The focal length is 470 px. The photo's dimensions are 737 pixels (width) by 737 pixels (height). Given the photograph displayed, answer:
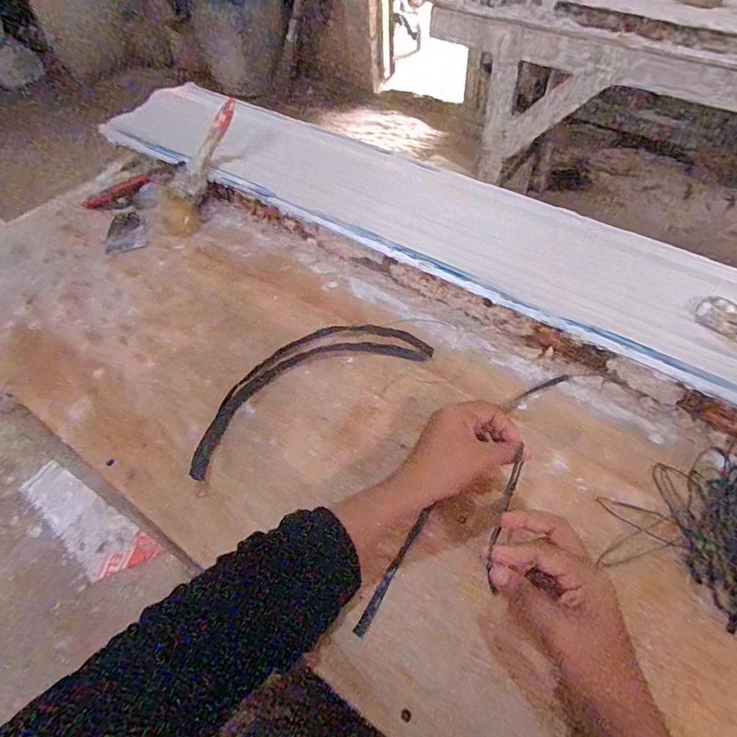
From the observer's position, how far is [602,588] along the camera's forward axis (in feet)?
1.042

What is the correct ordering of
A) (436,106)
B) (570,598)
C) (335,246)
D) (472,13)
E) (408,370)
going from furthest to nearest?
(436,106)
(472,13)
(335,246)
(408,370)
(570,598)

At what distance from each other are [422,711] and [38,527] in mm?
1283

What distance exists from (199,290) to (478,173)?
1200mm

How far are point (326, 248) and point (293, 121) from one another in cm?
22.2

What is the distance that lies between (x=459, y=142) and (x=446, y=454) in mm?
2299

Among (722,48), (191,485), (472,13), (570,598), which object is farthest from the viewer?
(472,13)

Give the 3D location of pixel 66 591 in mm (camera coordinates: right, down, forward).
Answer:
(-742, 548, 1156)

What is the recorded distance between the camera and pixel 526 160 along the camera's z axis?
6.819 ft

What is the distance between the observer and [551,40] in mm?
1167

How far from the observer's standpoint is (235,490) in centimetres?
45.4

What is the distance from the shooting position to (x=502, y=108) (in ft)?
4.366

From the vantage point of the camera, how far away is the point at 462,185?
71.8cm

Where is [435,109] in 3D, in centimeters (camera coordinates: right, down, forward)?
(33.7, -130.6, 237.2)

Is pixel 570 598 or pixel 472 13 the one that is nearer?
pixel 570 598

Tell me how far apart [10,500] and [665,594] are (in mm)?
1528

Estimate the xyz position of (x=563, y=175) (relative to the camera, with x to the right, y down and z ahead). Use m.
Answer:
(0.896, -0.888, 2.162)

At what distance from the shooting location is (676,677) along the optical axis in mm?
359

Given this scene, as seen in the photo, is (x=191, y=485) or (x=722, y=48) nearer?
(x=191, y=485)

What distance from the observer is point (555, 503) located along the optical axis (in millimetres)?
440

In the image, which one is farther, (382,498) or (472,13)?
(472,13)

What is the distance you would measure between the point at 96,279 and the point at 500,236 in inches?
22.86

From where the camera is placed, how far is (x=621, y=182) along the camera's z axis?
2.103 metres
